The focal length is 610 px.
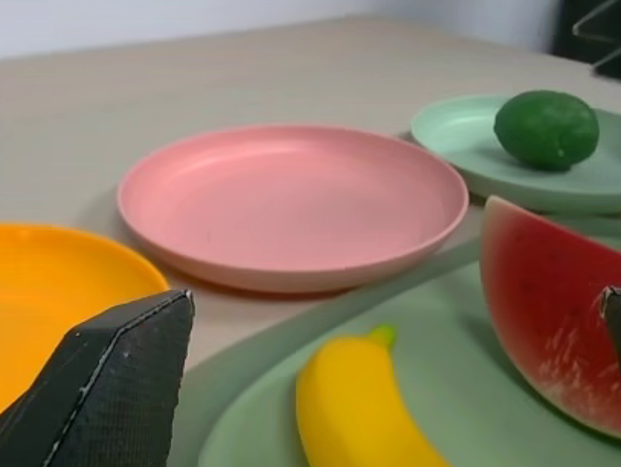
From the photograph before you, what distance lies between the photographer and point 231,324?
0.871 ft

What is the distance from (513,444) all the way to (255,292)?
134 mm

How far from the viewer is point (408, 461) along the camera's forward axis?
0.519ft

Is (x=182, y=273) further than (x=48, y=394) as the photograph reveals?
Yes

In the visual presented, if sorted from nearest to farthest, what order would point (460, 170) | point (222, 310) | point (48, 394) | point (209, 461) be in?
point (48, 394) → point (209, 461) → point (222, 310) → point (460, 170)

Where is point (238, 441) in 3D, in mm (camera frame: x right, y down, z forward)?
(-23, 68, 194)

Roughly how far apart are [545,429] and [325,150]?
259 millimetres

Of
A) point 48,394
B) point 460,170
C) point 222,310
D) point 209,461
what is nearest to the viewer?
point 48,394

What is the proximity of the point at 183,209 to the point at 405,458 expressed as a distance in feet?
0.768

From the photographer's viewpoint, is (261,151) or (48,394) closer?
(48,394)

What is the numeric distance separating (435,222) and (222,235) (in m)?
0.117

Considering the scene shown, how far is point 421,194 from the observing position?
0.362 meters

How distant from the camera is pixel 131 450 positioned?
7.4 cm

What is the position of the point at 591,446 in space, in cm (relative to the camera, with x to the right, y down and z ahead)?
(10.0, 7.6, 20.6)

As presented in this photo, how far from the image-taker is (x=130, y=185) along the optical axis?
0.337 metres

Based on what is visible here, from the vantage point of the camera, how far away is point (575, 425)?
0.214 m

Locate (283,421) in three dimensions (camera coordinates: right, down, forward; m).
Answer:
(-0.009, 0.063, 0.200)

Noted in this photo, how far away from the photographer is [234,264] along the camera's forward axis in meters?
0.266

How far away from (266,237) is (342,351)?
0.471 feet

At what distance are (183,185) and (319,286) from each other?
0.146 meters

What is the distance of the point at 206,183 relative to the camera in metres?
0.388

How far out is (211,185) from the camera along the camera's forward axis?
38.7 centimetres

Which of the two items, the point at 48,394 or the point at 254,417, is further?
the point at 254,417
